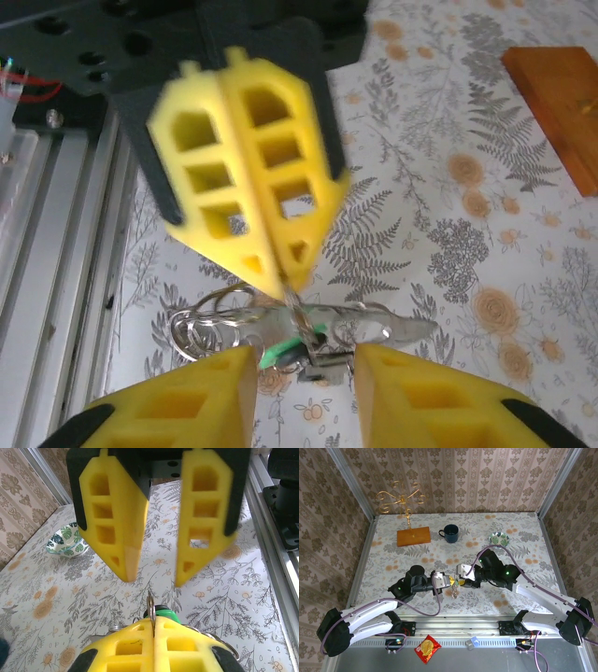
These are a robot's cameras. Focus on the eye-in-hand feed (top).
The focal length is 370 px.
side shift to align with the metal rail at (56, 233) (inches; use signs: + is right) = -8
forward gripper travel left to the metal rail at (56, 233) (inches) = 7
